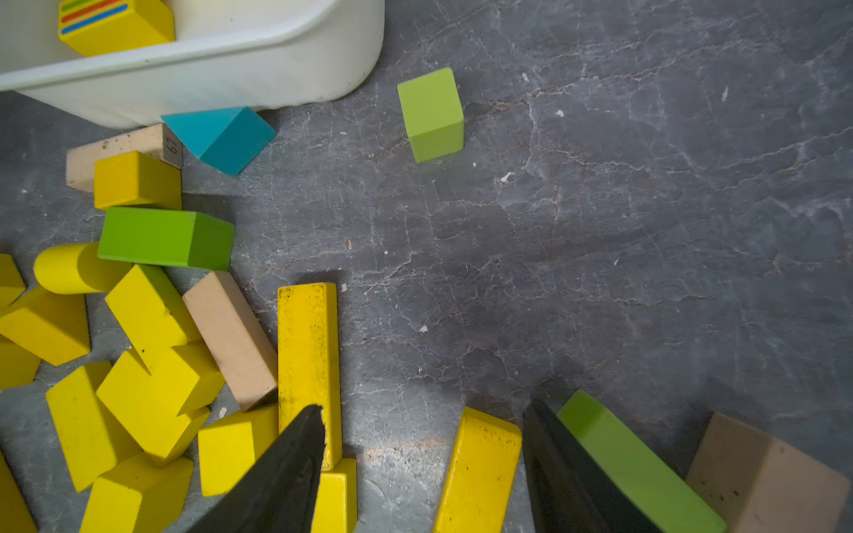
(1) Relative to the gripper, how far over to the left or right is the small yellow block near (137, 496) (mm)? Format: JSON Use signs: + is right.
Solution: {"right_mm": -142}
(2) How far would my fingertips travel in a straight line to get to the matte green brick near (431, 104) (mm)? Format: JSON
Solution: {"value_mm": 139}
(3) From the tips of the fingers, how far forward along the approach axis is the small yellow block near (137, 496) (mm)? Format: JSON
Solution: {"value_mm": 20}
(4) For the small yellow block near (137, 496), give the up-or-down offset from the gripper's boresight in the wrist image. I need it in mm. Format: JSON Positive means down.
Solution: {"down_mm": 79}
